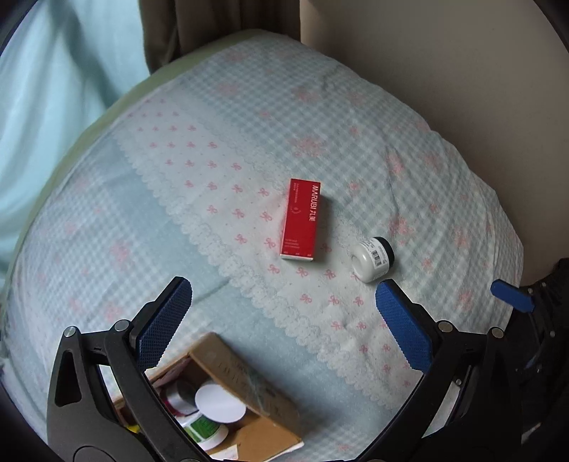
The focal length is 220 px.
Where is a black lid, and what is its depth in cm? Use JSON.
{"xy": [388, 251], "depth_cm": 26.0}
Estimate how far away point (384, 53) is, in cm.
45.2
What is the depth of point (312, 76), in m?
0.399
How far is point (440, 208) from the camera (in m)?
0.328
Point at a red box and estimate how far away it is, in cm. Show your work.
Pixel: (301, 220)
Edges: (296, 259), (305, 180)
Size in pixels = √((305 − 296)² + (259 − 180)²) = 80 px
Actual size ≈ 10.6 cm
Distance = focal length × actual size ÷ size in pixels = 220 × 10.6 ÷ 80 = 29.1 cm
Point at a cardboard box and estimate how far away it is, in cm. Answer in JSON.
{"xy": [245, 373], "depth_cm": 22.3}
